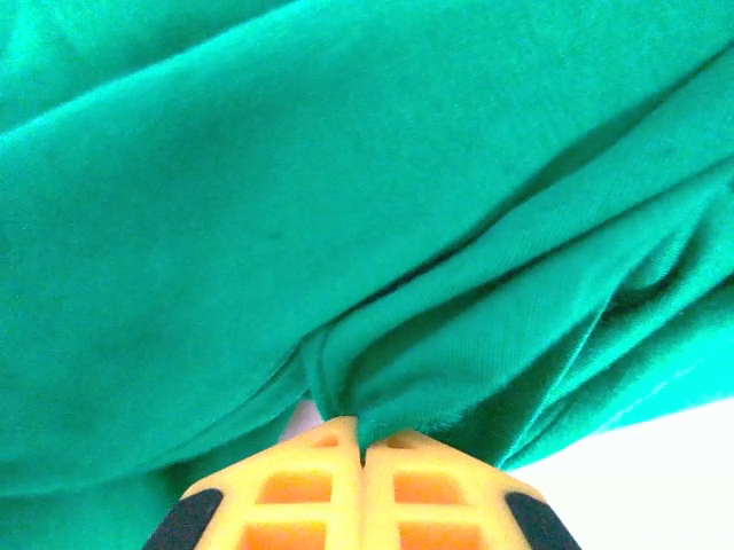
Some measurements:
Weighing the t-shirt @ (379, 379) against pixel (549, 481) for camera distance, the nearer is the t-shirt @ (379, 379).
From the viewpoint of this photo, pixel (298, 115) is 3.1 in away.
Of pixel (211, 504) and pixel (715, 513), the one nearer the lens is pixel (211, 504).
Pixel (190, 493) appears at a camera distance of 2.5 in.
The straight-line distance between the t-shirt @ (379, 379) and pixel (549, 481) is 3.0 in.
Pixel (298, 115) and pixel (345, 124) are 0.3 in apart.
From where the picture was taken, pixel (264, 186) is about 3.3 in away.
